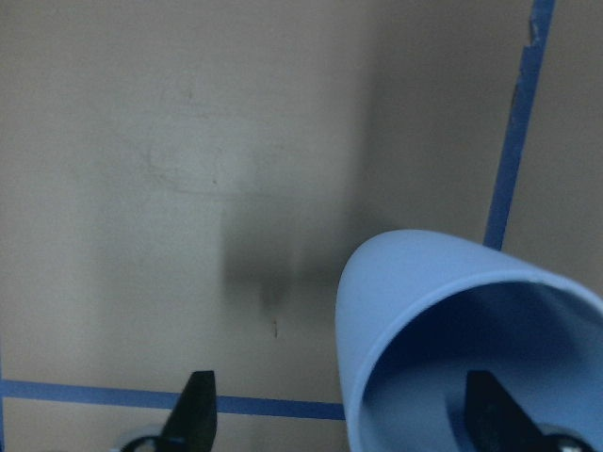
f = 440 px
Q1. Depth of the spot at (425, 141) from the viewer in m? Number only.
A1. 0.205

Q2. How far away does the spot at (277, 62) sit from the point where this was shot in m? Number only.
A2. 0.193

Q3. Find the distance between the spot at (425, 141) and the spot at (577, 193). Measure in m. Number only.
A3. 0.081

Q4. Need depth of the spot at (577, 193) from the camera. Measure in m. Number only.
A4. 0.214

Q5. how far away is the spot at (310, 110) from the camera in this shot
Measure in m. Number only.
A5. 0.199

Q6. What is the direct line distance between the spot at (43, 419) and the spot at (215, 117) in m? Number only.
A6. 0.179

